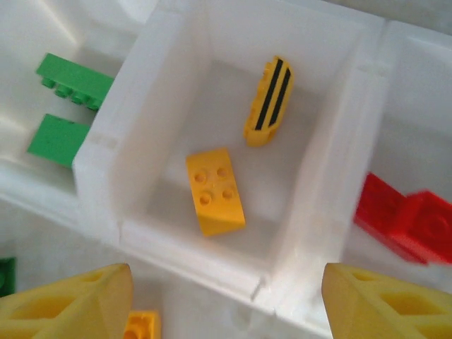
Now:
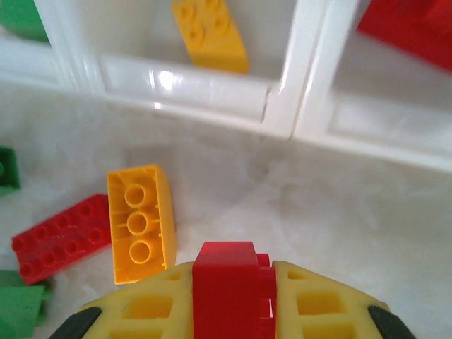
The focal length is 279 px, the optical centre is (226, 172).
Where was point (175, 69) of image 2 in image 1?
[186, 246]
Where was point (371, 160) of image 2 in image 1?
hidden
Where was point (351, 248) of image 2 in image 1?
out of view
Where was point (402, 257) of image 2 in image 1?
out of view
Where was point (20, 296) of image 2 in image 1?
out of view
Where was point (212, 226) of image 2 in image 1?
out of view
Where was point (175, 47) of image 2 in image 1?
[184, 192]
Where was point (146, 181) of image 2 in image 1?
[142, 325]
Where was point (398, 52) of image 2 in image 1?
[366, 233]
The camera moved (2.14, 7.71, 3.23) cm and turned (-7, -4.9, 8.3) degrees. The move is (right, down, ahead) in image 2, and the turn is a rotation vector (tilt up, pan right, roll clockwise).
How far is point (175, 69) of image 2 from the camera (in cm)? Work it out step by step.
Match in image 1: (186, 246)
Lens distortion: small
Corrected for the turn = (186, 246) rotated by (7, 4.9, -8.3) degrees = (219, 213)
Parallax in y = 213 - 69 = 144 px
Pixels from centre = 213 - 172 = 41 px
Depth = (focal length * move down - pixels from centre * move ahead) / parallax = (279 * 7.71 - 41 * 3.23) / 144 = (2151.09 - 132.43) / 144 = 2018.66 / 144 = 14.0 cm
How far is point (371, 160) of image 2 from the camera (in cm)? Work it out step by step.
Match in image 1: hidden, so can't triangulate
Depth by eye ≈ 16.4 cm
